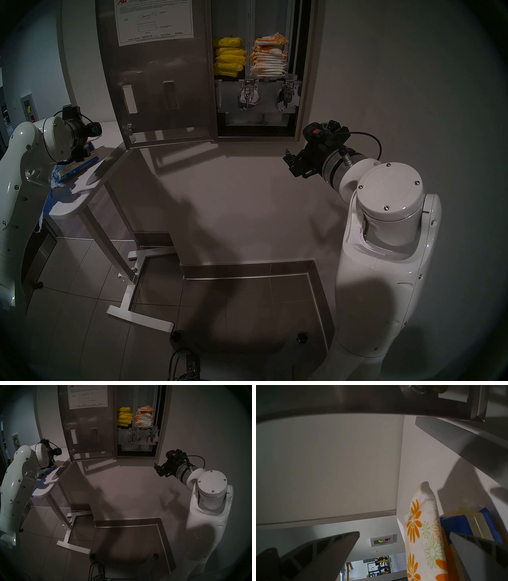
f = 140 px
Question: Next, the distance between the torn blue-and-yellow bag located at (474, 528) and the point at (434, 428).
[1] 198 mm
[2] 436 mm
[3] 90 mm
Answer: 1

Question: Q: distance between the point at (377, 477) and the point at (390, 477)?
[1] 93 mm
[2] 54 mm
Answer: 2

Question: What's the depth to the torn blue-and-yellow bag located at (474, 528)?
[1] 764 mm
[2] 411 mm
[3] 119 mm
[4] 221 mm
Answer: 3

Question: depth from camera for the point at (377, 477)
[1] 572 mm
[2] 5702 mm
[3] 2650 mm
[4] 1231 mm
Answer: 1

